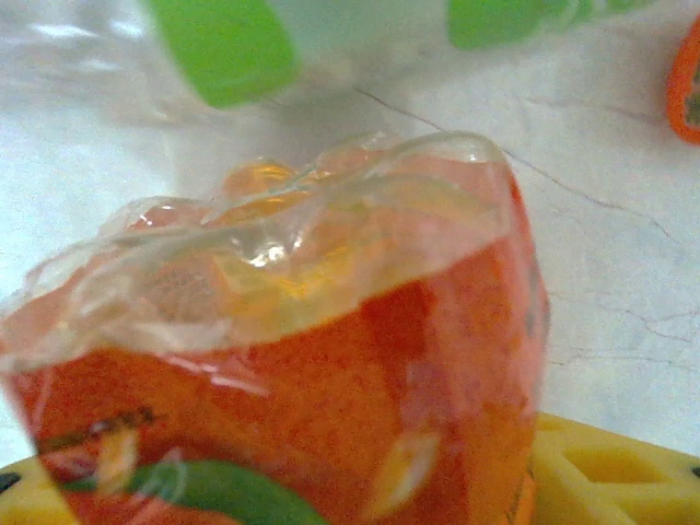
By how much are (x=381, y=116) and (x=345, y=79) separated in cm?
1.1

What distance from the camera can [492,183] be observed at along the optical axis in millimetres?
98

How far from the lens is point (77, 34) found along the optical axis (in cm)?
9.2

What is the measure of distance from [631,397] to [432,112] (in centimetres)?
9.5

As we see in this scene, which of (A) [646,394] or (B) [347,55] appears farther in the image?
(A) [646,394]

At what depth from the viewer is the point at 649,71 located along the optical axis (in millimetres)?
94

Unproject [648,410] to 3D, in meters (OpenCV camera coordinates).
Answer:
(0.085, 0.041, 0.119)

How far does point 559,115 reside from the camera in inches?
3.80

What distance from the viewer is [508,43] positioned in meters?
0.092

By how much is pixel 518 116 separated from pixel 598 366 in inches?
2.76

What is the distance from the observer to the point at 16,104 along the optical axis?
9.6cm

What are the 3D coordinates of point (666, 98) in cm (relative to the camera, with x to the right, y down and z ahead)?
(7.2, -3.7, 9.5)

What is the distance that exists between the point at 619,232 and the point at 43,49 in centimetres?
13.9

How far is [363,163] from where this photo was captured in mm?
97

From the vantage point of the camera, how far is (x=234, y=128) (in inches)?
3.84

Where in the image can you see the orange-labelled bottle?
(306, 383)
